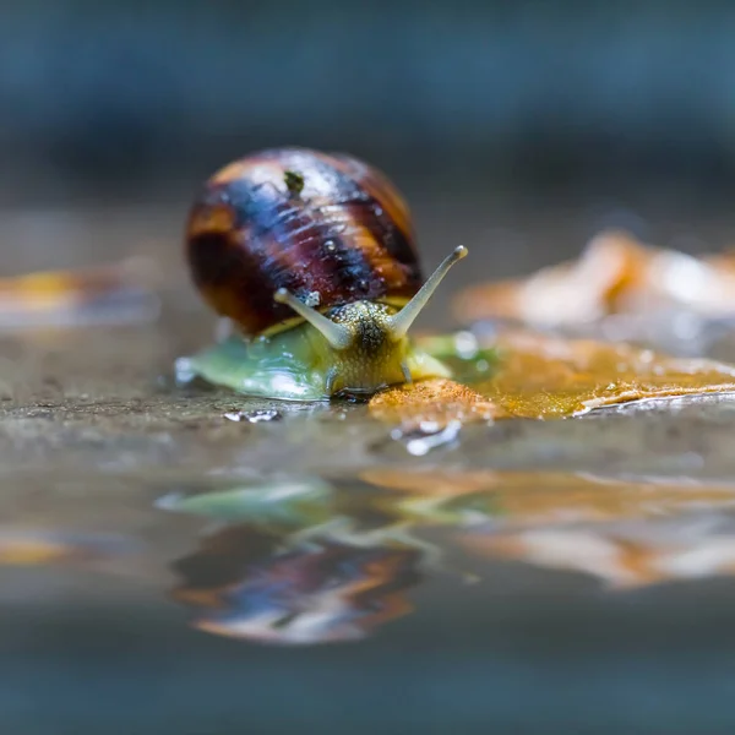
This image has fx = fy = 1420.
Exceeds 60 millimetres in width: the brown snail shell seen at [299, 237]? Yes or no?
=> no
